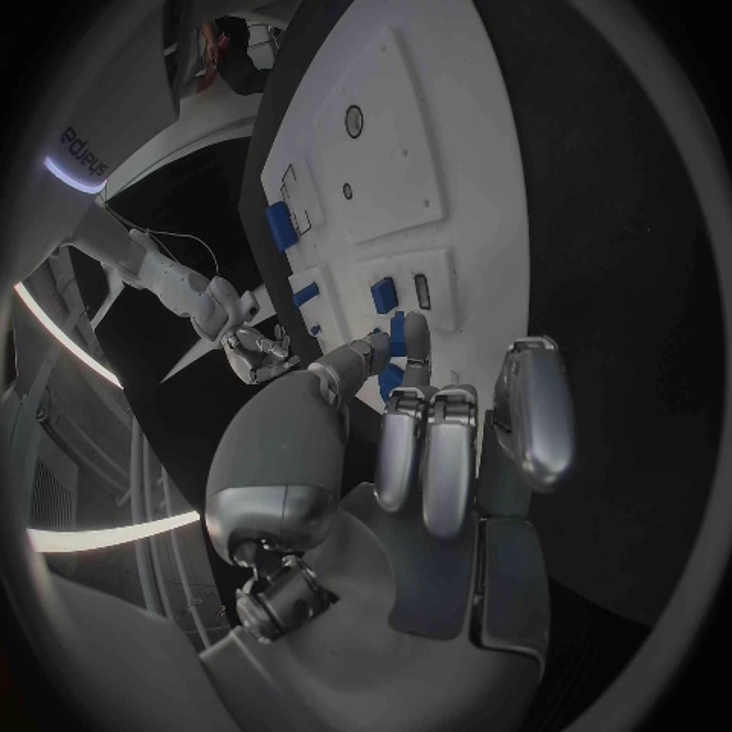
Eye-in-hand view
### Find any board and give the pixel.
<412, 168>

